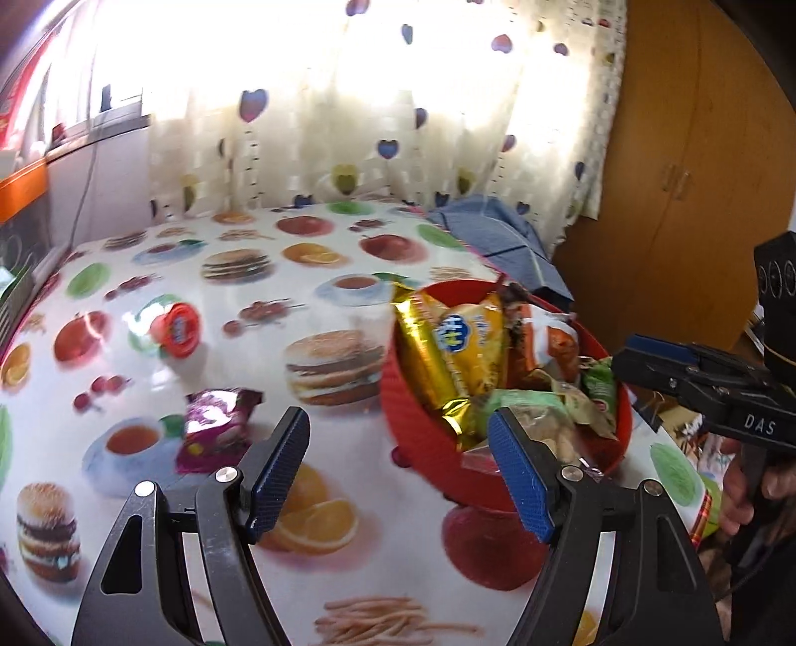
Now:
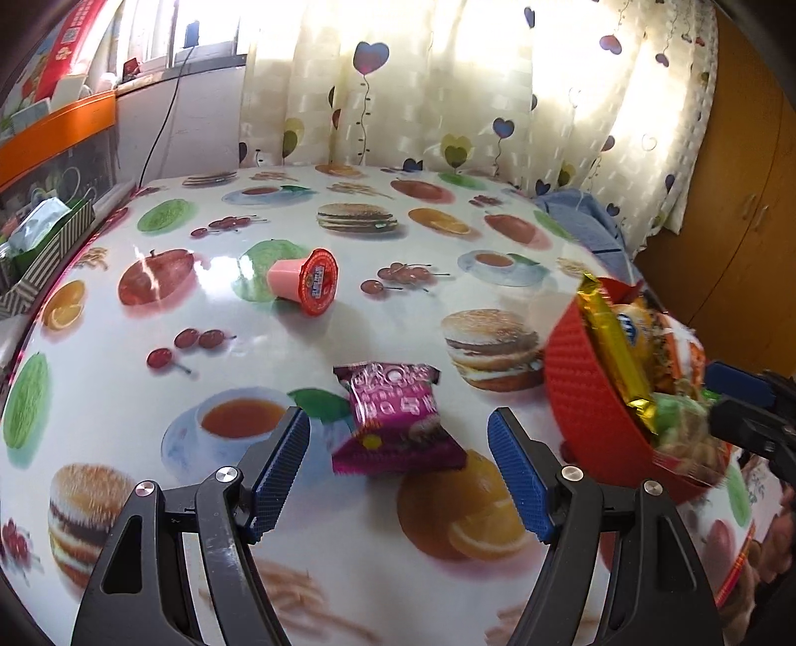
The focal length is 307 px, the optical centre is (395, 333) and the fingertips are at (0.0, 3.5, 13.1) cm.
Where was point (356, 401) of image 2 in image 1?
[188, 420]
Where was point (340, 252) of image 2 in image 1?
[213, 299]
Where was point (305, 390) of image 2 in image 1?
[171, 416]
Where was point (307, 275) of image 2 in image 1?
[169, 326]
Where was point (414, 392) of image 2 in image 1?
[226, 409]
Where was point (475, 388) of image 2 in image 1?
[306, 404]
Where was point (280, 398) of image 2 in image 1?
[154, 423]
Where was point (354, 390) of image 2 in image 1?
[189, 412]
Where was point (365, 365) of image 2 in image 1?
[202, 392]
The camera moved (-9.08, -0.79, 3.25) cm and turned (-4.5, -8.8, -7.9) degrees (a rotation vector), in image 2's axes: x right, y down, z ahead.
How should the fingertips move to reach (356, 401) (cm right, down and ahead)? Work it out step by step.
In image 1: (188, 420)
Lens distortion: too large to triangulate
Depth by eye: about 14.2 cm
Right of the camera = (x - centre x) * depth / focal length = (356 - 395) * 14.2 / 307 = -1.8 cm
Down from the camera = (y - centre y) * depth / focal length = (401 - 333) * 14.2 / 307 = 3.1 cm
From the fingertips = (right, down, depth) - fingertips = (-1.8, 3.1, 14.2) - (0.0, 3.5, 13.1) = (-1.8, -0.4, 1.1) cm
Between the fingers? maybe
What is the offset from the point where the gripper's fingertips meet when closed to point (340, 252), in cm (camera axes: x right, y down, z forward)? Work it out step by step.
In image 1: (213, 299)
Lens distortion: too large to triangulate
Depth by eye: about 27.5 cm
Right of the camera: about -5.2 cm
Down from the camera: about -7.6 cm
From the fingertips = (right, down, depth) - fingertips = (-5.2, -7.6, 27.5) - (0.0, 3.5, 13.1) = (-5.2, -11.1, 14.4) cm
Between the fingers? no
